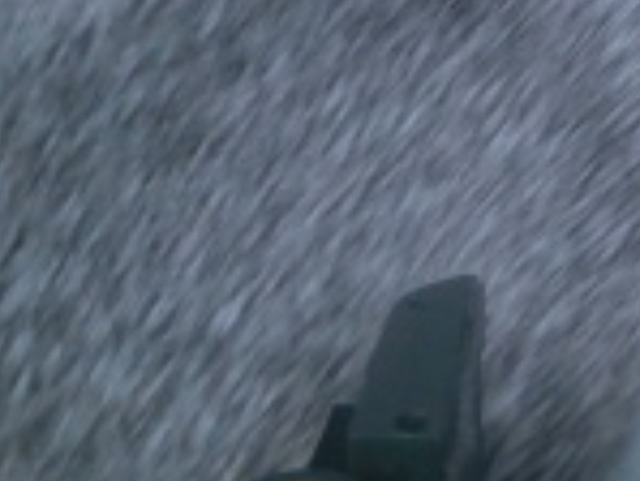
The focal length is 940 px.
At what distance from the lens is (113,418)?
104 millimetres

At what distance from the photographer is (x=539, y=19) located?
146 mm

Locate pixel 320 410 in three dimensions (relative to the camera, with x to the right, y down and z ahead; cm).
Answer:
(0.0, 1.8, 10.2)

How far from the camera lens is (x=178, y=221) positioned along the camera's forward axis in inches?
4.77

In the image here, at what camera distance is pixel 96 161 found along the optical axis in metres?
0.13

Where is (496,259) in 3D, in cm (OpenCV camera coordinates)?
(2.2, 0.2, 11.6)

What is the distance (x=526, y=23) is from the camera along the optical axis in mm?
146

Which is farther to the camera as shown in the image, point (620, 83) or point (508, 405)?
point (620, 83)

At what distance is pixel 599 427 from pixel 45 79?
8.7 centimetres

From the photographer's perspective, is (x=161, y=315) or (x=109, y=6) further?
(x=109, y=6)

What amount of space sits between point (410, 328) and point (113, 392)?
0.04 meters

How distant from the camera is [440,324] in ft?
0.29

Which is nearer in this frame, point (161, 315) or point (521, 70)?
point (161, 315)

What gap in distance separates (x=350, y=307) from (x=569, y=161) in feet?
0.13

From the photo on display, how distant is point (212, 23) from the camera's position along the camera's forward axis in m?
0.15

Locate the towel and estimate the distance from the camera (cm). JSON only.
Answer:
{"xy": [139, 105], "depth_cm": 13.5}

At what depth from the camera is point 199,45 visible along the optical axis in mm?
143
